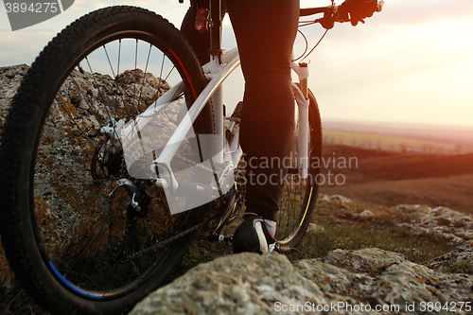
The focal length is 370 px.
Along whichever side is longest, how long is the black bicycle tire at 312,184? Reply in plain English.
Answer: Around 2.3 ft, longest side.
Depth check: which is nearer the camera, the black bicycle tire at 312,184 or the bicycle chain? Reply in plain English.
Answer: Closer: the bicycle chain
